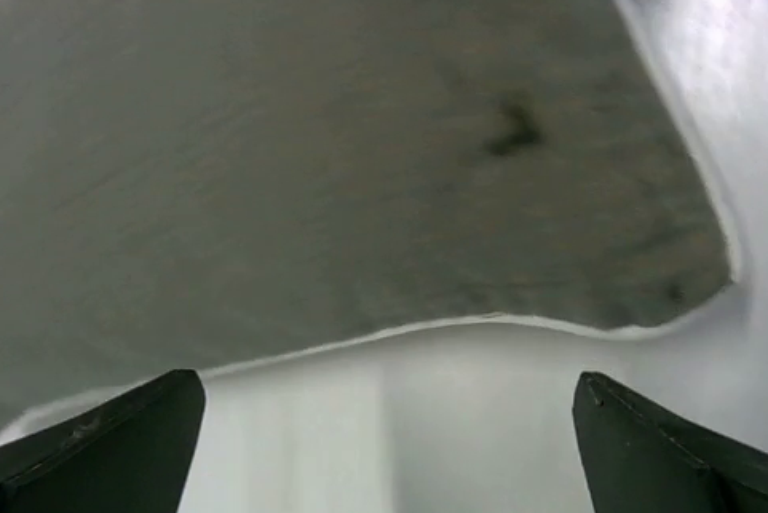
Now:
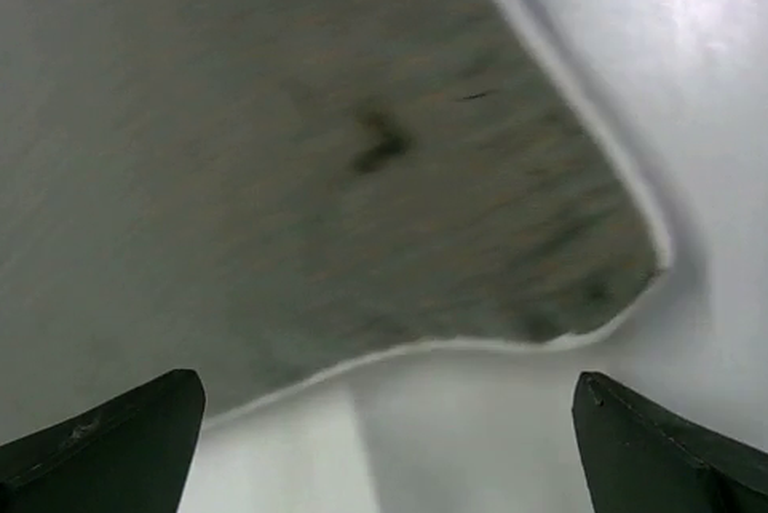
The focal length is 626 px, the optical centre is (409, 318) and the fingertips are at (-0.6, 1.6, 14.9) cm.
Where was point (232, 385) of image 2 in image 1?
[304, 328]
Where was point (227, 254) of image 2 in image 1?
[341, 207]
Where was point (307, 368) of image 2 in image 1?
[380, 322]
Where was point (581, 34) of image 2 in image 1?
[680, 70]
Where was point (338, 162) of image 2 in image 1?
[472, 142]
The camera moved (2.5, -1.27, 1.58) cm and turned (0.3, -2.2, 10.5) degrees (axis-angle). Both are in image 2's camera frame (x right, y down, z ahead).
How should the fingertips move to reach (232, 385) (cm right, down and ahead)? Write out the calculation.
In image 1: (304, 328)
Lens distortion: small
Corrected for the turn = (304, 328) rotated by (-0.3, 2.2, -10.5) degrees = (332, 348)
Shift in x = 332 - 232 = 100 px
Pixels from centre = 332 - 409 = -77 px
Depth = (focal length * move right - pixels from centre * move ahead) / shift = (626 * 2.5 - (-77) * 1.58) / 100 = (1565 - (-121.66)) / 100 = 1686.66 / 100 = 16.9 cm
Right of the camera = (x - centre x) * depth / focal length = (232 - 409) * 16.9 / 626 = -4.8 cm
Down from the camera = (y - centre y) * depth / focal length = (385 - 318) * 16.9 / 626 = 1.8 cm
Offset = (right, down, depth) - fingertips = (-4.8, 1.8, 16.9) - (-0.6, 1.6, 14.9) = (-4.2, 0.2, 2.0) cm
Is that point where the fingertips would close? maybe
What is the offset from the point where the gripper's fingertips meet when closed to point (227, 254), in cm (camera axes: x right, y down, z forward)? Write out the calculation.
In image 1: (341, 207)
Lens distortion: small
Corrected for the turn = (341, 207) rotated by (-0.3, 2.2, -10.5) degrees = (346, 223)
Shift in x = 346 - 227 = 119 px
Pixels from centre = 346 - 409 = -63 px
Depth = (focal length * move right - pixels from centre * move ahead) / shift = (626 * 2.5 - (-63) * 1.58) / 119 = (1565 - (-99.54)) / 119 = 1664.54 / 119 = 14.0 cm
Right of the camera = (x - centre x) * depth / focal length = (227 - 409) * 14.0 / 626 = -4.1 cm
Down from the camera = (y - centre y) * depth / focal length = (254 - 318) * 14.0 / 626 = -1.4 cm
Offset = (right, down, depth) - fingertips = (-4.1, -1.4, 14.0) - (-0.6, 1.6, 14.9) = (-3.5, -3.0, -0.9) cm
Is that point where the fingertips would close? no
